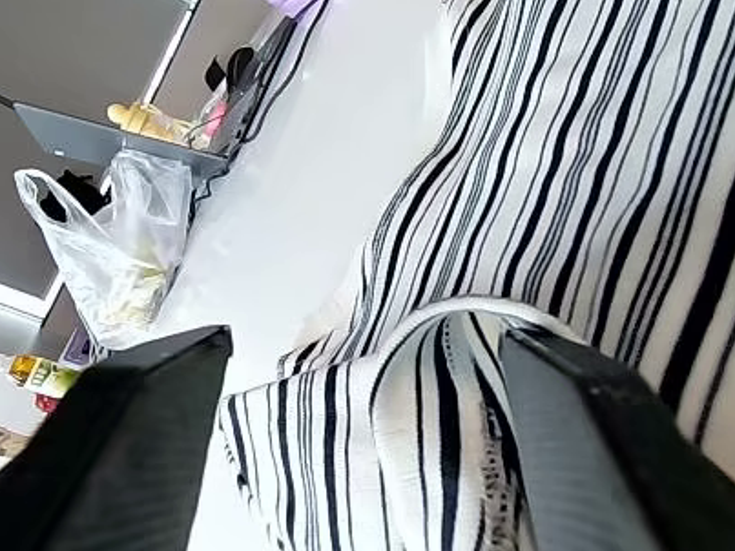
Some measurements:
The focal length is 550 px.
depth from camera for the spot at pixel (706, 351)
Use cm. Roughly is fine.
9 centimetres
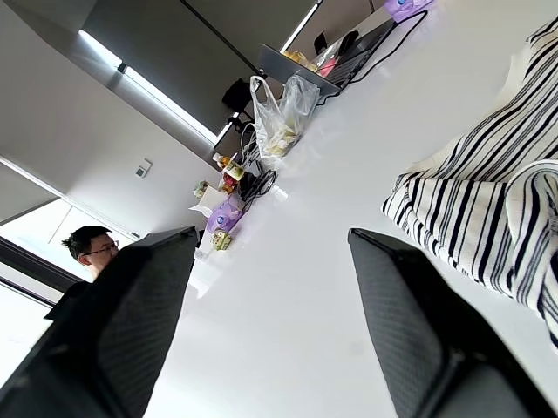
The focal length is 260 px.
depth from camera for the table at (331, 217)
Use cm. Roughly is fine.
37 centimetres
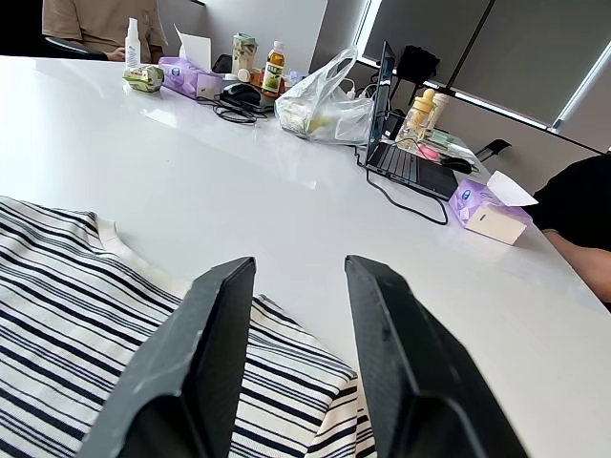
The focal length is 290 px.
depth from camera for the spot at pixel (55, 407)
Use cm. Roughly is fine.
14 centimetres
